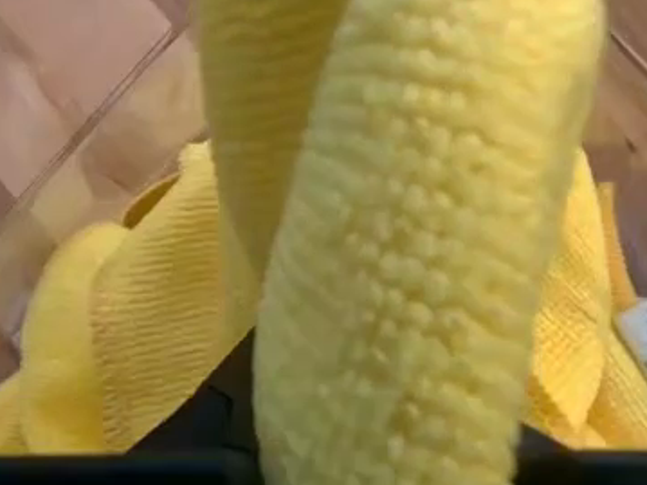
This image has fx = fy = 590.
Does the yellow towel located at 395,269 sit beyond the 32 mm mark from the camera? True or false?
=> True.
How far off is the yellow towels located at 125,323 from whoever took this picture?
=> 13.2 cm.
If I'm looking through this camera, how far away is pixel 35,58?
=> 20.1 cm.
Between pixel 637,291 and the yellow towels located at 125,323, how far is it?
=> 17.3 cm.
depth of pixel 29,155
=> 20.9 cm.
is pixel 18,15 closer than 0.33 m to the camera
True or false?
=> True.
